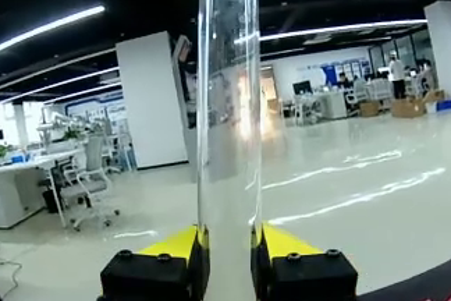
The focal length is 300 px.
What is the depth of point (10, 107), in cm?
507.7
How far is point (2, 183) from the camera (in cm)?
264.9
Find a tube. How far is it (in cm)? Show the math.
Location: (230, 144)
Edge pixels: (198, 182), (259, 182)
Size in pixels = 259 - 198 = 61 px
True size: about 2.2 cm
Depth = focal length * true size / size in pixels = 300 * 2.2 / 61 = 10.8 cm
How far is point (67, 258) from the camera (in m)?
1.949
